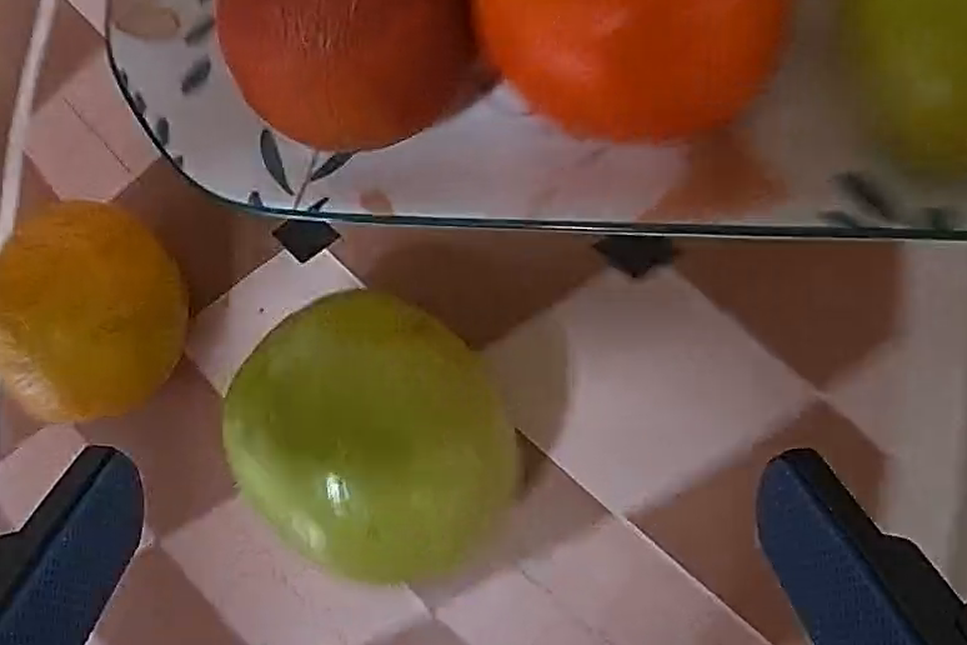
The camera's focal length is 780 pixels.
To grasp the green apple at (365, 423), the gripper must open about 6 cm.
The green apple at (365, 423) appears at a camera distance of 13 cm.
